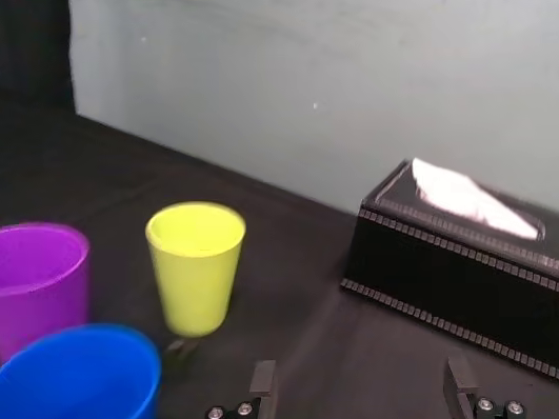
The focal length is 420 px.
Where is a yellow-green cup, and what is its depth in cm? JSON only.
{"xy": [197, 264], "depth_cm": 26.4}
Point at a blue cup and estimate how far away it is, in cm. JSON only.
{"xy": [73, 400], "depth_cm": 20.5}
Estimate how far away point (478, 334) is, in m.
0.343
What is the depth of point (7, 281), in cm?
25.4
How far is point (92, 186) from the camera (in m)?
0.461
